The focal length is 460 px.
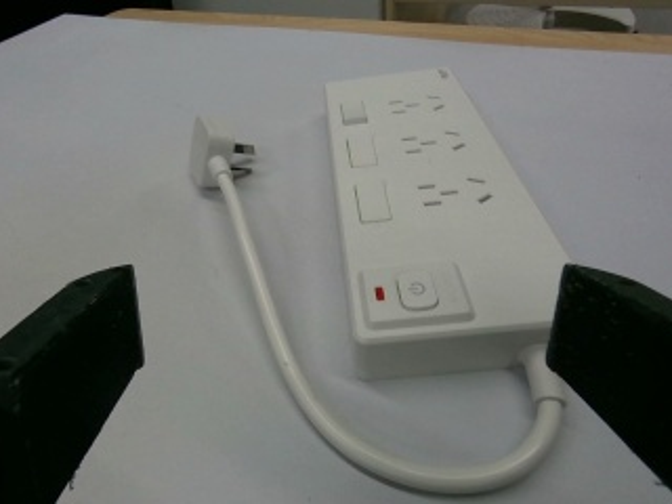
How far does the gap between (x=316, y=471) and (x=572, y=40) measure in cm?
44.3

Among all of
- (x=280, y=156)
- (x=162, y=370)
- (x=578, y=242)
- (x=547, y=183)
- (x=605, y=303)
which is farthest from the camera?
(x=280, y=156)

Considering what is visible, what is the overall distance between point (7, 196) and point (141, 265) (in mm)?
141

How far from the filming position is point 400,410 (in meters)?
0.166

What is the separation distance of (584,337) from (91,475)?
160mm

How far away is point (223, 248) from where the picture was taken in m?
0.235

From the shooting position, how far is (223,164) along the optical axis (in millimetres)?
250

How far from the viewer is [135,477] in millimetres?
153

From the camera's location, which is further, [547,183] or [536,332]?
[547,183]

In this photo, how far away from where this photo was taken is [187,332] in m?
0.197

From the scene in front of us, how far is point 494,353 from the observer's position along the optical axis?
0.169m

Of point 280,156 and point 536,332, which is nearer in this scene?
point 536,332

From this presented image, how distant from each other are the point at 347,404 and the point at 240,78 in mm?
317

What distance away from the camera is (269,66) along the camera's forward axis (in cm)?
40.5

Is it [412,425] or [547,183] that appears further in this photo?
[547,183]

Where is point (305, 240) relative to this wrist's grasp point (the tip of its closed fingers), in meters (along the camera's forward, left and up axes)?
(0.121, 0.016, 0.012)

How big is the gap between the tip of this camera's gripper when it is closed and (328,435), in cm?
7.1

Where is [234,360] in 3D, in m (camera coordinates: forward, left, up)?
(0.185, 0.042, -0.044)

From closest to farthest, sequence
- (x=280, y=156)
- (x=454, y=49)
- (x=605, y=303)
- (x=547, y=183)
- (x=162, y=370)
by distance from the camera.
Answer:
(x=605, y=303)
(x=162, y=370)
(x=547, y=183)
(x=280, y=156)
(x=454, y=49)

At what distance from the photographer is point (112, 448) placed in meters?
0.161

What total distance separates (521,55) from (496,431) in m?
0.317

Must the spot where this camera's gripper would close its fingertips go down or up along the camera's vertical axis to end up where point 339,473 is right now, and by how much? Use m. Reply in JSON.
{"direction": "down", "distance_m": 0.067}

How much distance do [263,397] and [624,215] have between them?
190mm

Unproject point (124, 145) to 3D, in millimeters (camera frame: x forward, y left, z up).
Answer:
(325, 156, 78)

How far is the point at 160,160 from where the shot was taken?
304 millimetres

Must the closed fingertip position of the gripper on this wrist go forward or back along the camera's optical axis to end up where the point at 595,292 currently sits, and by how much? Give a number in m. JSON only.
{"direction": "back", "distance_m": 0.027}

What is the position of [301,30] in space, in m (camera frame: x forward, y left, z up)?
(0.463, 0.036, 0.226)
